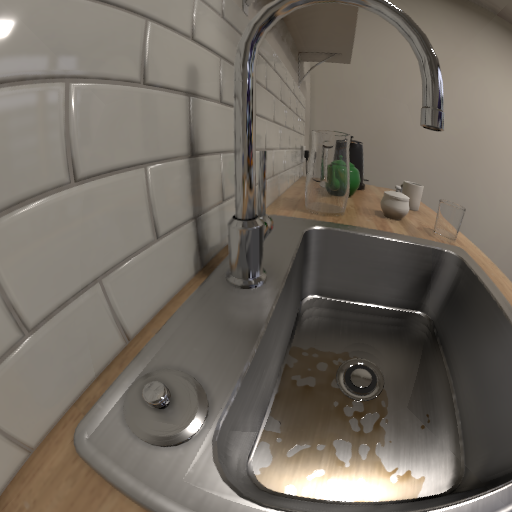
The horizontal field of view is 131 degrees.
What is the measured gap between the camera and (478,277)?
275 mm

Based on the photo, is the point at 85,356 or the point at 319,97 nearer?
the point at 85,356

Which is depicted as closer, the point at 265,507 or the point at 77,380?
the point at 265,507

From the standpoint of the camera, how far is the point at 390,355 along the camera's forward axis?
350mm

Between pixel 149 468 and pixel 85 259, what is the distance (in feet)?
0.506

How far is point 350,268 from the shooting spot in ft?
1.555

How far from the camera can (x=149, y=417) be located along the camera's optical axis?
0.116 metres

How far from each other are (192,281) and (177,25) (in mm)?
317

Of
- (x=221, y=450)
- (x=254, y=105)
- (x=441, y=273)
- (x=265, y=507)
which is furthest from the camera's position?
(x=441, y=273)

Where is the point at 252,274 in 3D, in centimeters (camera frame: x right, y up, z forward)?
(-0.4, -2.2, 26.7)

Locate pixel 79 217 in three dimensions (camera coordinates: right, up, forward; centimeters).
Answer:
(-12.5, 2.7, 12.2)

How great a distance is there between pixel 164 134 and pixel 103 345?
0.205 meters

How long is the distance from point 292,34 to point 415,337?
103.4 centimetres

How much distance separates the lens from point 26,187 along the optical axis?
77 millimetres

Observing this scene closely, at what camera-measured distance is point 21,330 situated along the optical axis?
0.081 m

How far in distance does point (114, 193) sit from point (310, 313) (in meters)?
0.436

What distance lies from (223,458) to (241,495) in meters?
0.041

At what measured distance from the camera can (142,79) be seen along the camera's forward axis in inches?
5.38

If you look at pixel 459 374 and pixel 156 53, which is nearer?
pixel 156 53

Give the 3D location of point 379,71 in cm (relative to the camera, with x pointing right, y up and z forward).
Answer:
(80.0, 119.6, 94.0)

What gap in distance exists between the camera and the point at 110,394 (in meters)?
0.130

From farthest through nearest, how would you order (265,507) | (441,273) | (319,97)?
1. (319,97)
2. (441,273)
3. (265,507)

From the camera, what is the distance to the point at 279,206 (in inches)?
23.63
